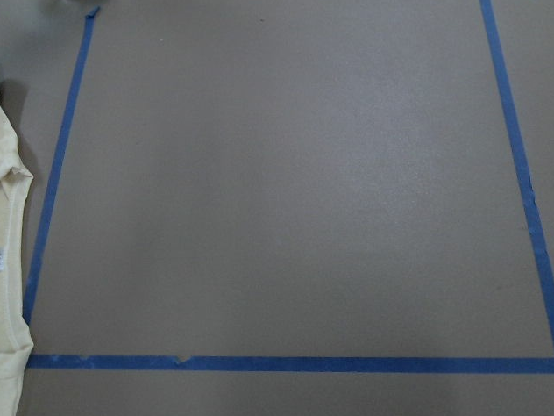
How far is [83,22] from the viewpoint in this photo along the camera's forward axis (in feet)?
1.42

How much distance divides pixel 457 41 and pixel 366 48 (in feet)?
0.27

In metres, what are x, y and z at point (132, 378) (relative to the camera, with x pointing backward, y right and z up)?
(-0.294, -0.105, -0.124)

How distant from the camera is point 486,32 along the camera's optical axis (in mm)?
372

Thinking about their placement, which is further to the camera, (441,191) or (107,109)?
(107,109)

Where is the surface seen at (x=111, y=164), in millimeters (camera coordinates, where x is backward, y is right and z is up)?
(-365, -149, 39)

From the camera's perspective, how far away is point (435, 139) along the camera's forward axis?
33.9cm

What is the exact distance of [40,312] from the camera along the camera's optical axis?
1.051 feet

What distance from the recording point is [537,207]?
309mm

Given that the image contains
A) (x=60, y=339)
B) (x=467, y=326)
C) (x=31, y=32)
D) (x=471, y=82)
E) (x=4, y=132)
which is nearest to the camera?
(x=467, y=326)

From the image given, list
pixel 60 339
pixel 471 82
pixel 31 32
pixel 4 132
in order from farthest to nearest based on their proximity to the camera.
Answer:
pixel 31 32, pixel 4 132, pixel 471 82, pixel 60 339

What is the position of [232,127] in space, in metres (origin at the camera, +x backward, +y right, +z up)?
(-0.364, -0.040, 0.072)

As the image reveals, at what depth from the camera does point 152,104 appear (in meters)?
0.38

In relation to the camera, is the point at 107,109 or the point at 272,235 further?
the point at 107,109

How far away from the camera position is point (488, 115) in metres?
0.34

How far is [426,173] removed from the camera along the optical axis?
32.9 cm

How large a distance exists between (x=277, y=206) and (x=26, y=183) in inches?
9.09

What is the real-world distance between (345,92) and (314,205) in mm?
113

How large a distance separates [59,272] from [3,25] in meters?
0.30

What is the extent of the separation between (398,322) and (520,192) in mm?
141

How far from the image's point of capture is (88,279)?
327mm

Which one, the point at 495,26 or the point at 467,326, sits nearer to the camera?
the point at 467,326

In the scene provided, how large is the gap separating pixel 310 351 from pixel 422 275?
10.0 centimetres
